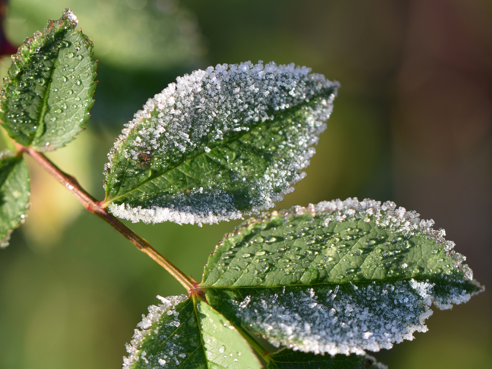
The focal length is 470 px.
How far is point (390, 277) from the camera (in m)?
0.054
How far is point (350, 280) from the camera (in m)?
0.055
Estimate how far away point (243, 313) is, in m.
0.054
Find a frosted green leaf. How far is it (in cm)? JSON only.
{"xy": [336, 276], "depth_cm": 5.5}
